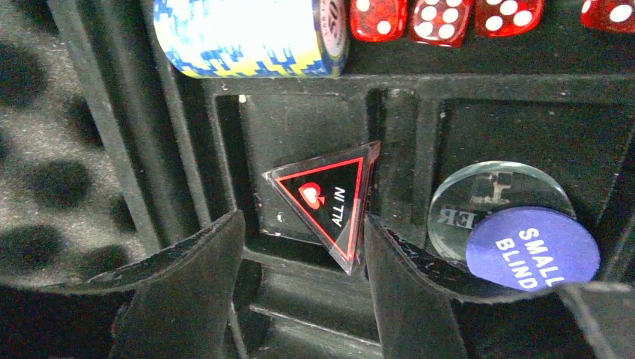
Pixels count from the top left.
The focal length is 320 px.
1. How far off is pixel (375, 212) from whoever took this picture?
Somewhere near 0.169 meters.
2. From where this photo was taken, how far away is pixel (324, 37)?
I'd say 0.109 meters.
3. If I drew a straight line from pixel (408, 307) to pixel (159, 339), how long would it be?
Close to 0.056 meters.
4. How far apart are pixel (531, 49) and pixel (547, 29) in real space, point to point?
The distance is about 0.007 meters.
5. Can you measure pixel (102, 54) to pixel (375, 212)?
Around 0.138 meters.
